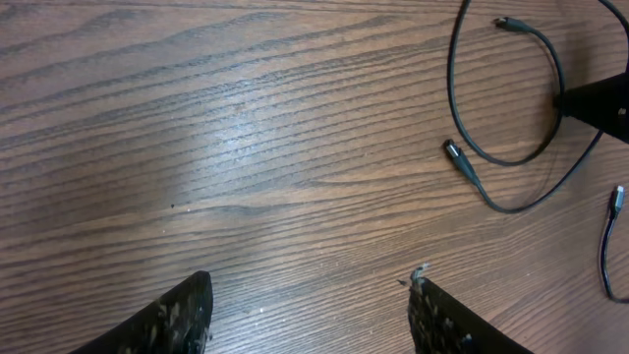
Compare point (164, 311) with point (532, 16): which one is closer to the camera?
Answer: Point (164, 311)
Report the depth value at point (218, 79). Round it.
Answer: 8 inches
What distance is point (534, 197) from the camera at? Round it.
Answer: 13 inches
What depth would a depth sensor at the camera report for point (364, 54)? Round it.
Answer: 10 inches
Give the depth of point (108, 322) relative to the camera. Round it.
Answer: 7 inches
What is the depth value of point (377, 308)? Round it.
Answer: 10 inches
